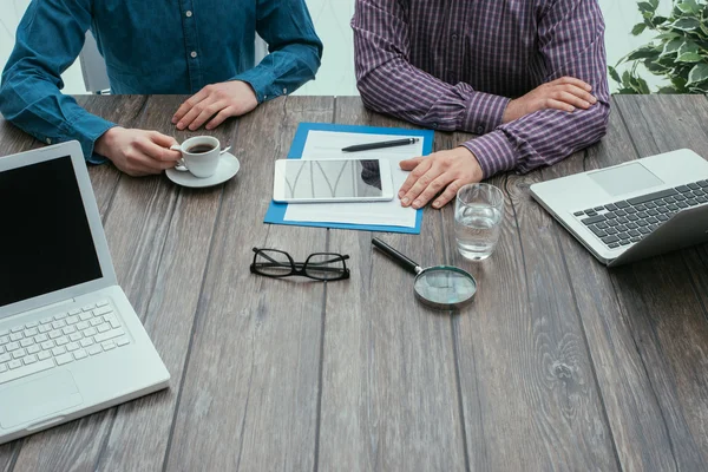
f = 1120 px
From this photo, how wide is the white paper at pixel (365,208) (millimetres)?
approximately 197mm
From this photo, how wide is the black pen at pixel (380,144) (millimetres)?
approximately 11mm
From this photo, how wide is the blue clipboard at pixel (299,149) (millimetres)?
approximately 197mm
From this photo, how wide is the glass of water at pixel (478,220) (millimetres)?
approximately 71mm
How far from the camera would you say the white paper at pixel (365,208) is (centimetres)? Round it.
approximately 180cm
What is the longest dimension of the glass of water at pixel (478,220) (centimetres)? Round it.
approximately 12cm
